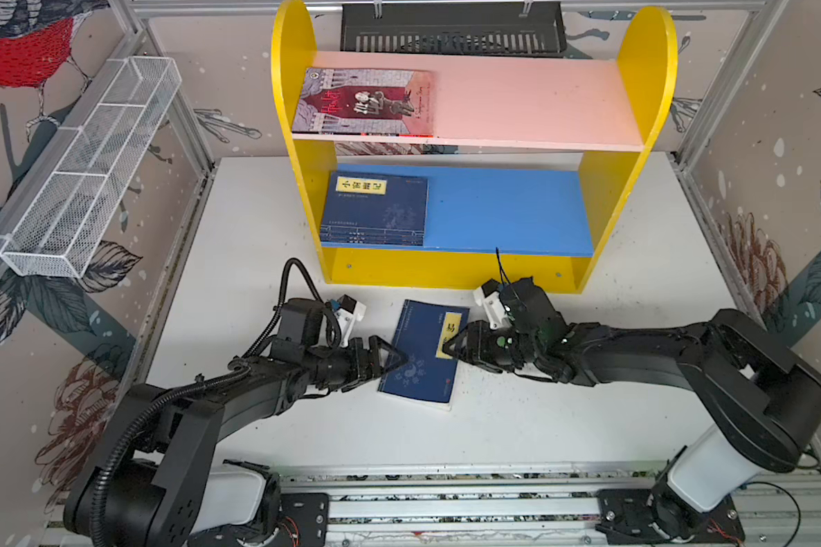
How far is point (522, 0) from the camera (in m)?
0.918
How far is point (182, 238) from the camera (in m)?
1.150
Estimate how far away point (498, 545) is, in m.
0.730
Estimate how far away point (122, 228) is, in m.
0.953
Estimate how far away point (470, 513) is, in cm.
76.0
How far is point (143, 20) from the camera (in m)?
0.968
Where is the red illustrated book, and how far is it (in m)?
(334, 100), 0.733 m
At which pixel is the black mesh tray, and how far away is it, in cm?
(401, 29), 96.5 cm
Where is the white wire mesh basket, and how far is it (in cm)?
(66, 223), 72.2 cm
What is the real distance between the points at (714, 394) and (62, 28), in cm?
102.0
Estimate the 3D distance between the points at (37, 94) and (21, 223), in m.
0.218
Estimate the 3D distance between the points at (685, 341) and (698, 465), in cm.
18.0
